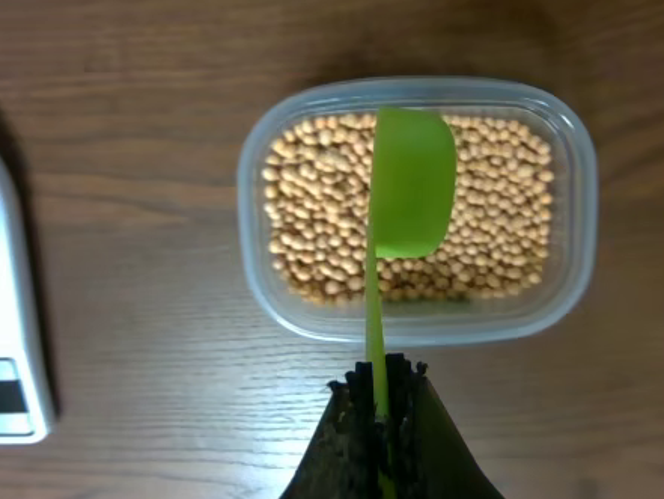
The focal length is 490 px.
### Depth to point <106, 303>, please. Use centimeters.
about 32.0 cm

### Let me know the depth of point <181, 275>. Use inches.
about 12.3 in

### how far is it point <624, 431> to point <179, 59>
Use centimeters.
about 35.7 cm

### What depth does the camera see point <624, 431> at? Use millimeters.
about 299 mm

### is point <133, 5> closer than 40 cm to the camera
yes

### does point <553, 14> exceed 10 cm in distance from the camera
yes

